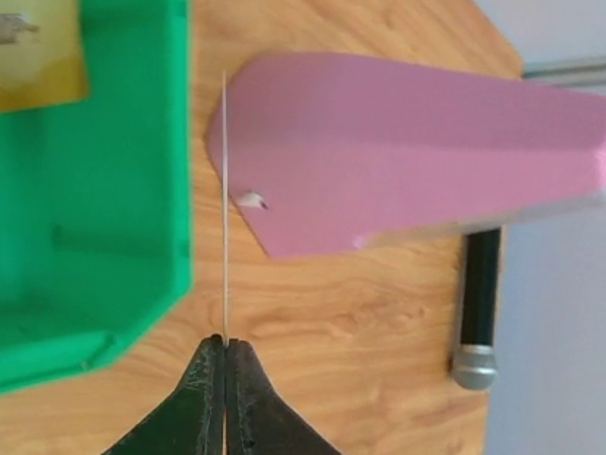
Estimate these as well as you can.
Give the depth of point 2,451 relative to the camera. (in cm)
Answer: 25.9 cm.
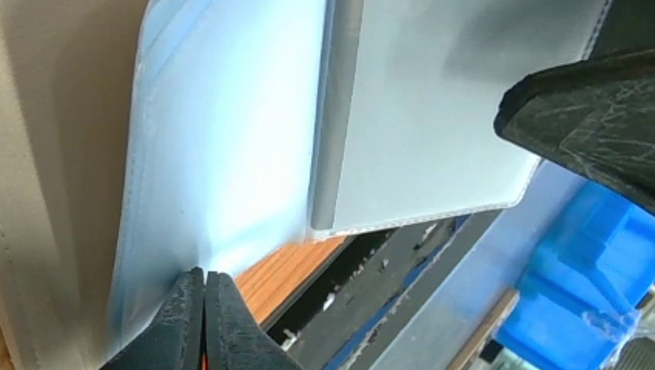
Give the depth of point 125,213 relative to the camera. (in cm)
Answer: 10.5 cm.
